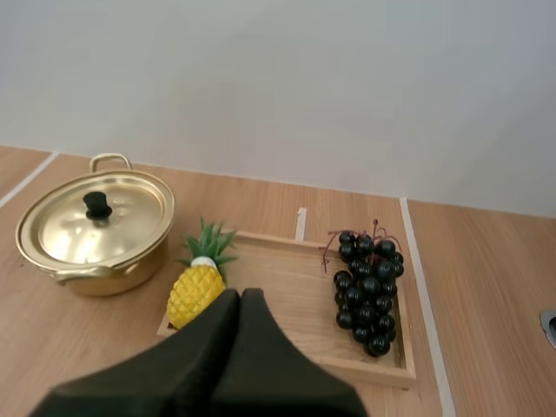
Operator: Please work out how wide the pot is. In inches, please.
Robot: About 6.5 inches across.
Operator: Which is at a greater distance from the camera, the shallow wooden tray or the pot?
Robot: The shallow wooden tray lies farther out.
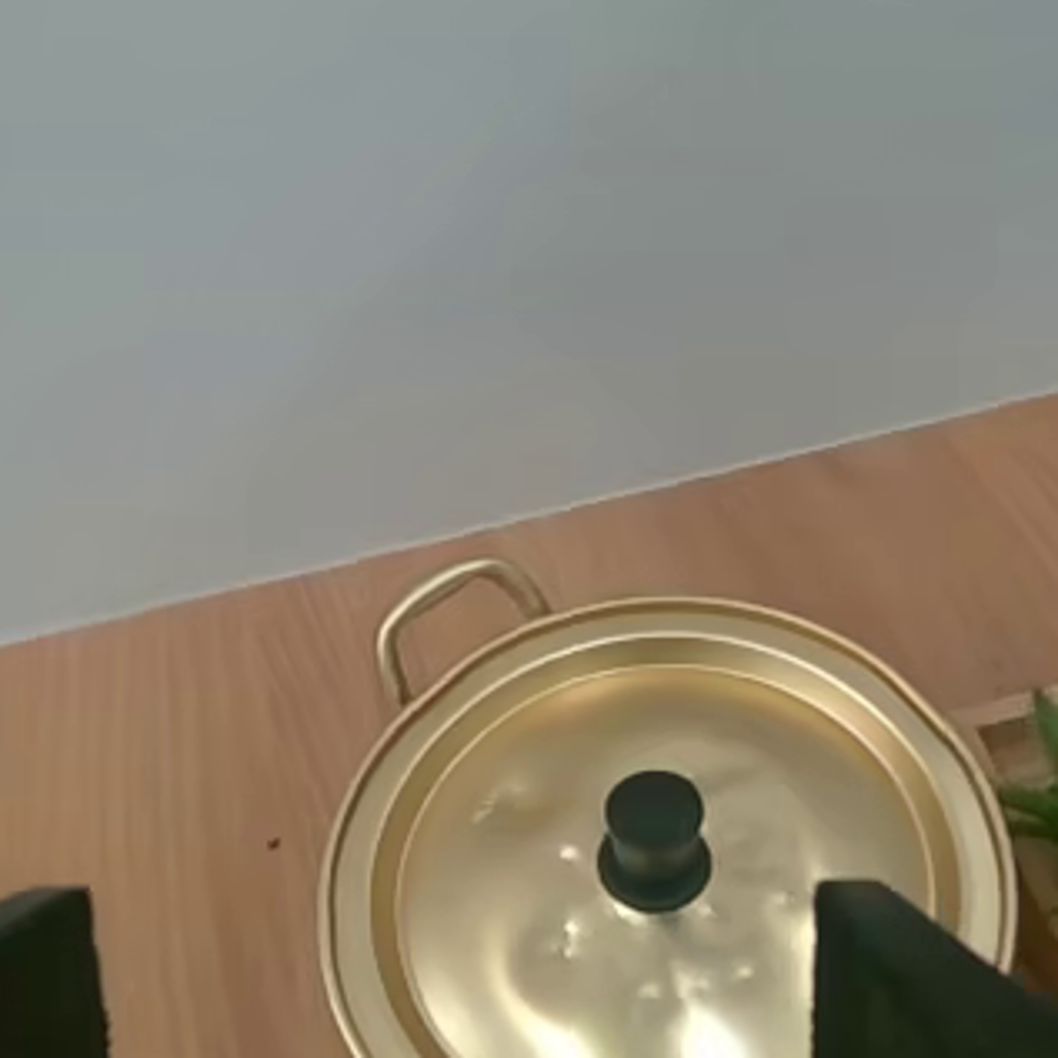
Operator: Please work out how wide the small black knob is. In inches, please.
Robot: About 0.9 inches across.
